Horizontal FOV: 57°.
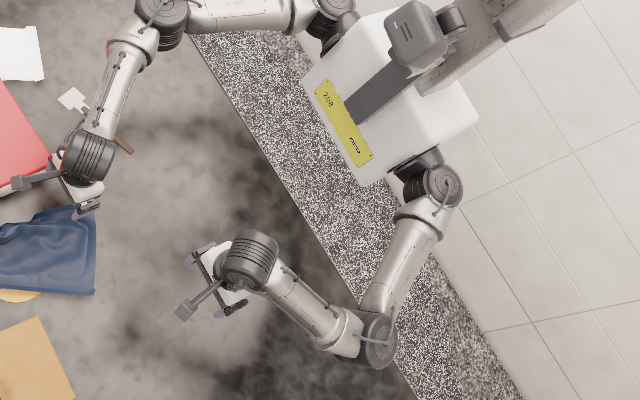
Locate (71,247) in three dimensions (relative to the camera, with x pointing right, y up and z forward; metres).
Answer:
(-0.491, -0.094, 1.167)

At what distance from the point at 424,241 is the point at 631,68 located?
1.12m

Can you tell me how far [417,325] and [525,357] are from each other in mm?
529

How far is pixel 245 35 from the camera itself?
2.70 m

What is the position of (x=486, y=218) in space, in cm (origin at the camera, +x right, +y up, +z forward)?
(70.9, -7.9, 251.3)

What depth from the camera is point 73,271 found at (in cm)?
116.4

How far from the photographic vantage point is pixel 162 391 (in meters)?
1.18

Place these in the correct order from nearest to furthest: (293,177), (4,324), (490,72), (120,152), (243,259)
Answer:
(243,259)
(4,324)
(120,152)
(490,72)
(293,177)

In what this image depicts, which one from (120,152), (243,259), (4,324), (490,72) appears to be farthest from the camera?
(490,72)

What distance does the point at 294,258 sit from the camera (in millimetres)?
1439

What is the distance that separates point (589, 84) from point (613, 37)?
171 mm

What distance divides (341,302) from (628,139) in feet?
3.88

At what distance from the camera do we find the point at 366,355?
1.05 meters

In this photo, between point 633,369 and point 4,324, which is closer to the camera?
point 4,324

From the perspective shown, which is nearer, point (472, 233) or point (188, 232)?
point (188, 232)

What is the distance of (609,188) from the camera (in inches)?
81.79

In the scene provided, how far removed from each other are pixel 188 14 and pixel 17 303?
63.3 centimetres

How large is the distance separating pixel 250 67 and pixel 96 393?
71.40 inches

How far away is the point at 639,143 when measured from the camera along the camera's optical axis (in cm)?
194.1

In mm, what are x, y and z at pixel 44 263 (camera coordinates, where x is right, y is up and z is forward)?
(-529, -122, 1133)

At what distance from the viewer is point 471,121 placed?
1269mm

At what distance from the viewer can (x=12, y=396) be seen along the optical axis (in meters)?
1.04

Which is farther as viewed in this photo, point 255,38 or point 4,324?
point 255,38
